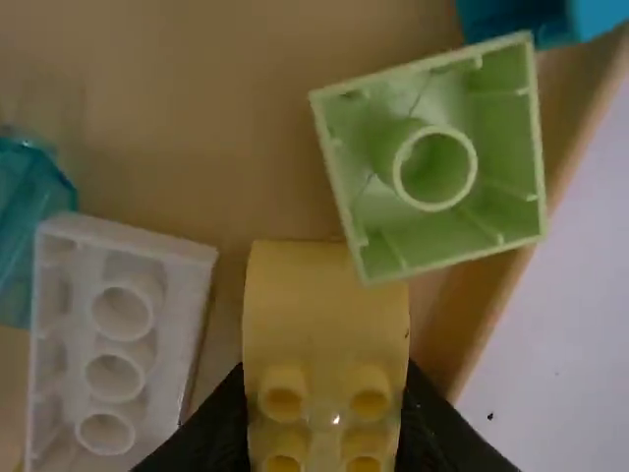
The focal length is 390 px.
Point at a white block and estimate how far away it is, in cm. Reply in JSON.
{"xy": [117, 339], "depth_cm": 8.0}
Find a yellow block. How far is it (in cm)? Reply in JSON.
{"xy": [326, 306], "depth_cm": 7.1}
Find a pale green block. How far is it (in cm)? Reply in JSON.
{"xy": [432, 157], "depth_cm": 6.4}
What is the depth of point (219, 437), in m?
0.06
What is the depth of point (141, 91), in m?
0.07
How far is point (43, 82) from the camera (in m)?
0.07
